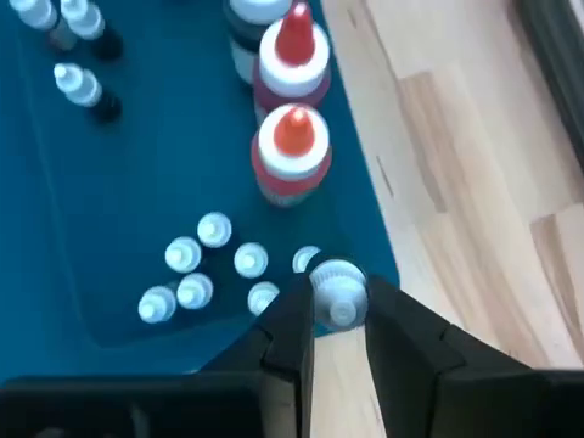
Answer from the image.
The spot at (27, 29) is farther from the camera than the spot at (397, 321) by seventeen centimetres.
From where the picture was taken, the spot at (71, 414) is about four centimetres away.
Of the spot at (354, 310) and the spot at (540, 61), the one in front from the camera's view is the spot at (354, 310).
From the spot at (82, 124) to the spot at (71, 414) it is twenty-five centimetres.
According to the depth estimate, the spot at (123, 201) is twenty-five centimetres from the camera.
